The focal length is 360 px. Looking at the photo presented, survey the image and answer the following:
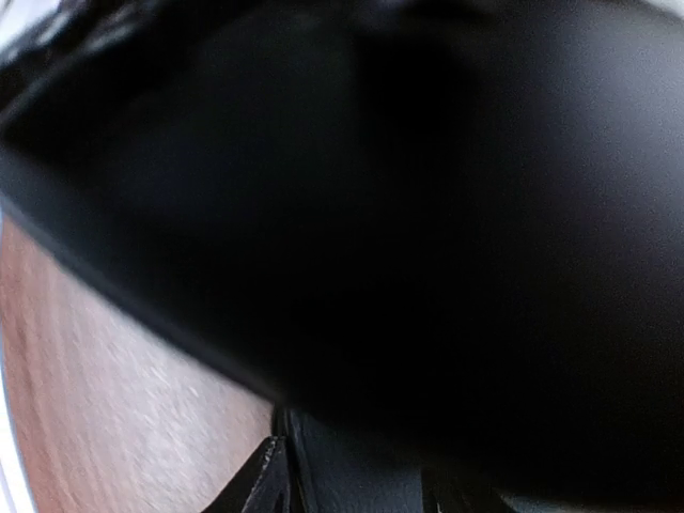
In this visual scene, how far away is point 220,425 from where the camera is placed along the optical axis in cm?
11.7

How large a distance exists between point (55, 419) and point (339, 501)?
0.12 meters

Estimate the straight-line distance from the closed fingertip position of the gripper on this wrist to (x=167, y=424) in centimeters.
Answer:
7.1

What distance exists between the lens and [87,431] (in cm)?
10.4

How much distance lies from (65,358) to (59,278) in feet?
0.10

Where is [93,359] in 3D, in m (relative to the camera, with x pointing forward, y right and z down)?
(0.109, -0.095, 0.039)

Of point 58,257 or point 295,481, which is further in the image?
point 58,257

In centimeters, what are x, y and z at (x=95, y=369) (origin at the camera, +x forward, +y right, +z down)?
(10.8, -9.4, 4.3)

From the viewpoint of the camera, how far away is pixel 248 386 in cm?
12.1

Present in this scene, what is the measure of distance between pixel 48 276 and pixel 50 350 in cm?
2.9

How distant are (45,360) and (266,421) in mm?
93

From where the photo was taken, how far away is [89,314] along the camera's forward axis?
110 millimetres

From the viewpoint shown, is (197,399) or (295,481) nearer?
(295,481)

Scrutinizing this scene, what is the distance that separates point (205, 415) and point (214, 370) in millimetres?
18

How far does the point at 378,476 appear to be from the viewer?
0.306 ft

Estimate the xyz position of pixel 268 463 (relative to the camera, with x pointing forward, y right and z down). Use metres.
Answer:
(0.076, -0.019, 0.050)

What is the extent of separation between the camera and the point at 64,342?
10.6cm

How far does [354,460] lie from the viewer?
0.304 ft

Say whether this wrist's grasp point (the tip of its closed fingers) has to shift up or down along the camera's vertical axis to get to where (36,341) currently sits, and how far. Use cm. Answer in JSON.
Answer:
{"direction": "up", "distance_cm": 2.0}

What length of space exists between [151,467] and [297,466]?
0.07m

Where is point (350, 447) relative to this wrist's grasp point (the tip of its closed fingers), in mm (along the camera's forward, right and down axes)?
(1, -1, 0)

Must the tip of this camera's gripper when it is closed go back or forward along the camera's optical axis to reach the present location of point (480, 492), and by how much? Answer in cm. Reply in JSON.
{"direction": "back", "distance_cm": 3.4}

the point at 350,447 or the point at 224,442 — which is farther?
the point at 224,442

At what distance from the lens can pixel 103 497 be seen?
10.1 centimetres

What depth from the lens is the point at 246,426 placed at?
4.67 inches
